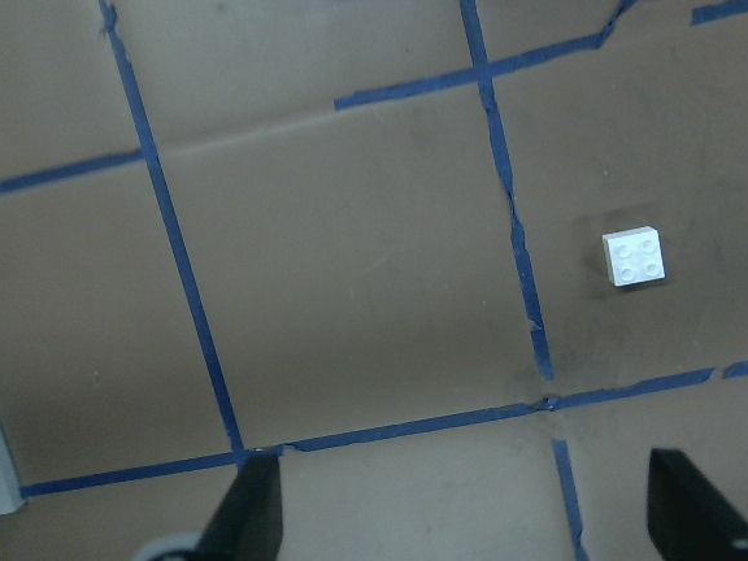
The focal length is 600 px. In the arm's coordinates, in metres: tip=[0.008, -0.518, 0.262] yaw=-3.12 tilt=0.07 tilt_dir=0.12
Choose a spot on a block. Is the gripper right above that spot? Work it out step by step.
Block: pixel (631, 249)
Going straight down, the gripper lands at: (461, 286)
Error right in the picture ≈ 0.110 m
Error up in the picture ≈ 0.027 m
Picture right, in the arm's axes = (cos(yaw), sin(yaw)) = (cos(-3.12), sin(-3.12)) = (-1.000, -0.022)
Picture up, in the arm's axes = (-sin(yaw), cos(yaw)) = (0.022, -1.000)
Move = error right × picture right + error up × picture up = 0.110 × (-1.000, -0.022) + 0.027 × (0.022, -1.000) = (-0.109, -0.029) m
New position = tip + move = (0.008, -0.518) + (-0.109, -0.029) = (-0.101, -0.547) m
Length of the move = √((-0.109)² + (-0.029)²) = 0.113 m
Lined up (within 0.02 m)? 0.113 ≥ 0.02, so no
